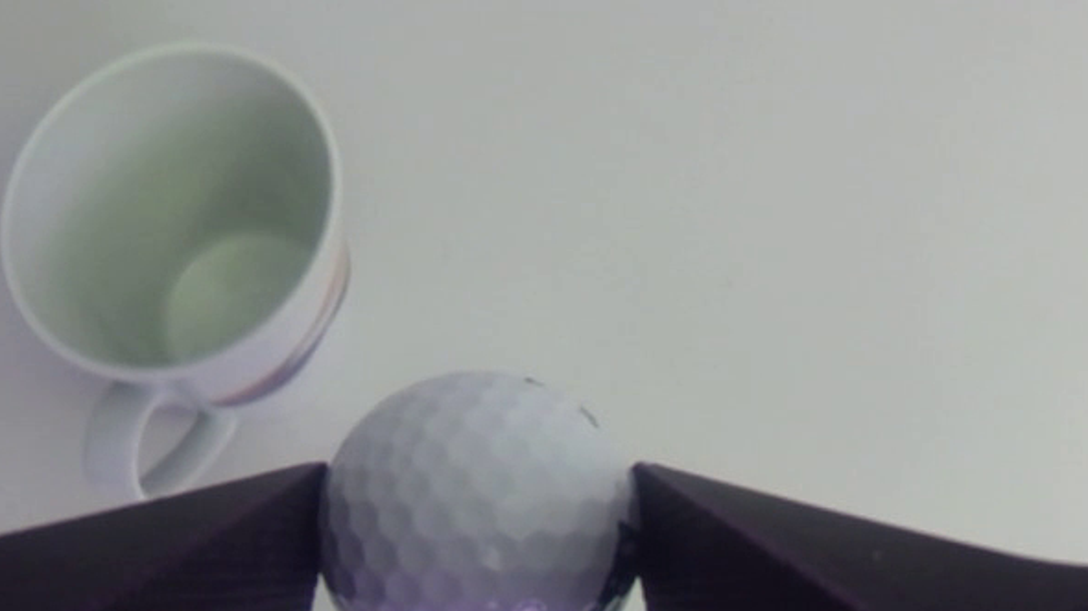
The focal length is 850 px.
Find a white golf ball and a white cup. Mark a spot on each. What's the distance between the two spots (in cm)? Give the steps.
White golf ball: pixel (474, 523), depth ≈ 11.8 cm
White cup: pixel (181, 229), depth ≈ 24.8 cm
Offset in the image plane ≈ 10.4 cm
Depth offset = 24.8 - 11.8 = 13.0 cm
Total distance = √(offset in the image plane² + depth offset²) = √(10.4² + 13.0²) = 16.6 cm
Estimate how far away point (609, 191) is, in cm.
29.1
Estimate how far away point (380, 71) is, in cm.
30.6
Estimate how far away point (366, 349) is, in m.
0.269
